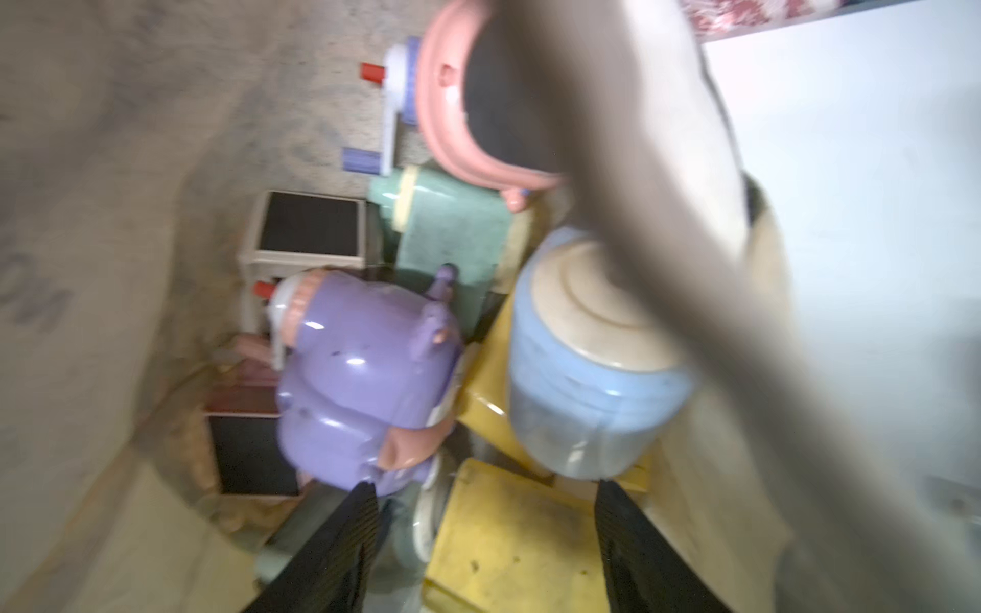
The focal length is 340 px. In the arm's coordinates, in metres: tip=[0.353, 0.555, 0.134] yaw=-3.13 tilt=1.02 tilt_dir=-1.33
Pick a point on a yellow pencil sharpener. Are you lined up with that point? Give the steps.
Yellow pencil sharpener: pixel (510, 546)
Where the gripper would land if lowered straight down: (544, 504)
Offset right in the picture ≈ -0.016 m
Offset up in the picture ≈ -0.015 m
Picture right, in the arm's axes = (cos(yaw), sin(yaw)) = (cos(-3.13), sin(-3.13)) = (-1.000, -0.012)
Picture up, in the arm's axes = (-sin(yaw), cos(yaw)) = (0.012, -1.000)
Move = offset right × picture right + offset up × picture up = -0.016 × (-1.000, -0.012) + (-0.015) × (0.012, -1.000) = (0.016, 0.015) m
Goal = tip + move = (0.353, 0.555) + (0.016, 0.015) = (0.369, 0.570) m
Length of the move = √(0.016² + 0.015²) = 0.022 m
Lined up (within 0.02 m)? 0.022 ≥ 0.02, so no
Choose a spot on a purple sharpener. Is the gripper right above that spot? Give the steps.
Purple sharpener: pixel (366, 371)
Where the gripper would land if lowered straight down: (544, 504)
Offset right in the picture ≈ -0.050 m
Offset up in the picture ≈ 0.040 m
Picture right, in the arm's axes = (cos(yaw), sin(yaw)) = (cos(-3.13), sin(-3.13)) = (-1.000, -0.012)
Picture up, in the arm's axes = (-sin(yaw), cos(yaw)) = (0.012, -1.000)
Move = offset right × picture right + offset up × picture up = -0.050 × (-1.000, -0.012) + 0.040 × (0.012, -1.000) = (0.050, -0.039) m
Goal = tip + move = (0.353, 0.555) + (0.050, -0.039) = (0.403, 0.516) m
Length of the move = √(0.050² + (-0.039)²) = 0.063 m
Lined up (within 0.02 m)? 0.063 ≥ 0.02, so no
